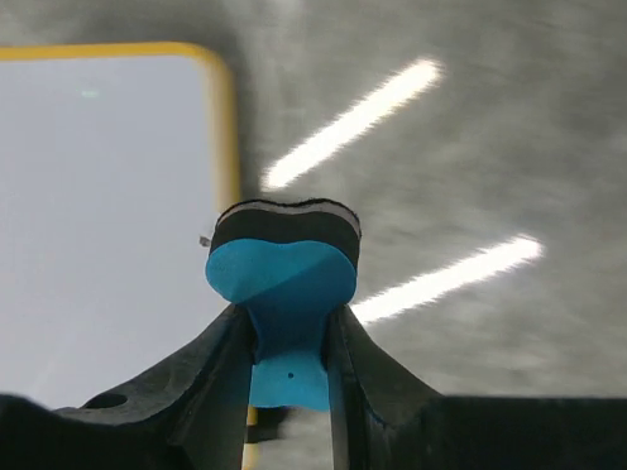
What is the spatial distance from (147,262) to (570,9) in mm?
235

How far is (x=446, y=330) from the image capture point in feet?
0.89

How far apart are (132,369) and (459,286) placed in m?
0.20

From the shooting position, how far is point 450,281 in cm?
26.0

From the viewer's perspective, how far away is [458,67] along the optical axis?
0.726 ft

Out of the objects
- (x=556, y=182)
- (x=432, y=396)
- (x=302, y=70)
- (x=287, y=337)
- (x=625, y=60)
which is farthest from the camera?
(x=302, y=70)

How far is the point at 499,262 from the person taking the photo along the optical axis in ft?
0.80

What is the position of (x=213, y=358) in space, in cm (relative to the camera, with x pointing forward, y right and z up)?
(9.7, -2.0, -2.4)

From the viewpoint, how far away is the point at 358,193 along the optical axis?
0.866 ft

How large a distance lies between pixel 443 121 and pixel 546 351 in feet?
0.42

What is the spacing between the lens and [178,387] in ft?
0.27

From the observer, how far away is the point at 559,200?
0.22m

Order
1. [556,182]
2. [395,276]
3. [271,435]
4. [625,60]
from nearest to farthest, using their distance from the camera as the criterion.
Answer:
[625,60], [556,182], [395,276], [271,435]

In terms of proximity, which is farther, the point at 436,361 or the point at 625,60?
the point at 436,361

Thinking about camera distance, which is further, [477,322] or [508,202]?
[477,322]

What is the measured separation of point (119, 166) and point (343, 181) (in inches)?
4.59

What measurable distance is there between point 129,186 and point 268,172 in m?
0.08

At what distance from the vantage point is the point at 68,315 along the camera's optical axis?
0.28 m

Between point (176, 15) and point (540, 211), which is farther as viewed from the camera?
point (176, 15)

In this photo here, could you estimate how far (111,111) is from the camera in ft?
0.81

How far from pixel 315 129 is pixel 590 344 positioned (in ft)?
0.57

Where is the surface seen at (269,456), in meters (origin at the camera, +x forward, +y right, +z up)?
(0.377, -0.034, -0.172)

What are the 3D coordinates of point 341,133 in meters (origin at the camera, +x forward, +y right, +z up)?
(0.256, 0.014, 0.052)
